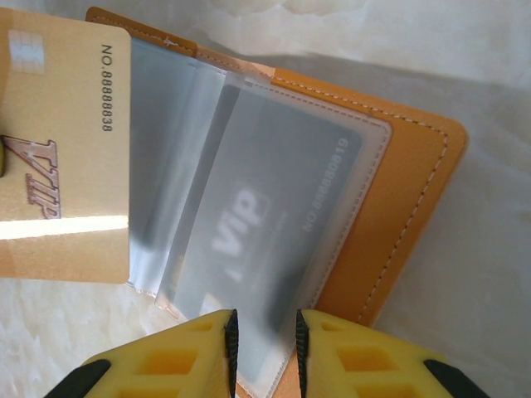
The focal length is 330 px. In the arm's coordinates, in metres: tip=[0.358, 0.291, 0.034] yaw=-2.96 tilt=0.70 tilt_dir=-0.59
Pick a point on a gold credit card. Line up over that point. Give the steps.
Gold credit card: pixel (65, 68)
Where the gripper would land: (279, 318)
Gap right in the image ≈ -0.050 m
Gap up in the image ≈ 0.074 m
Image right, in the arm's axes = (cos(yaw), sin(yaw)) = (cos(-2.96), sin(-2.96)) = (-0.984, -0.181)
Image up, in the arm's axes = (-sin(yaw), cos(yaw)) = (0.181, -0.984)
Move = gap right × image right + gap up × image up = -0.050 × (-0.984, -0.181) + 0.074 × (0.181, -0.984) = (0.063, -0.064) m
New position = tip + move = (0.358, 0.291) + (0.063, -0.064) = (0.421, 0.227) m
Length of the move = √(0.063² + (-0.064)²) = 0.090 m
Lined up already (within 0.02 m)? 0.090 ≥ 0.02, so no
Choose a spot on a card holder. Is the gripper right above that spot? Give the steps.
Card holder: pixel (401, 162)
Where the gripper would land: (279, 318)
Gap right in the image ≈ 0.036 m
Gap up in the image ≈ 0.044 m
Image right, in the arm's axes = (cos(yaw), sin(yaw)) = (cos(-2.96), sin(-2.96)) = (-0.984, -0.181)
Image up, in the arm's axes = (-sin(yaw), cos(yaw)) = (0.181, -0.984)
Move = gap right × image right + gap up × image up = 0.036 × (-0.984, -0.181) + 0.044 × (0.181, -0.984) = (-0.027, -0.050) m
New position = tip + move = (0.358, 0.291) + (-0.027, -0.050) = (0.331, 0.241) m
Length of the move = √((-0.027)² + (-0.050)²) = 0.057 m
Lined up (within 0.02 m)? 0.057 ≥ 0.02, so no
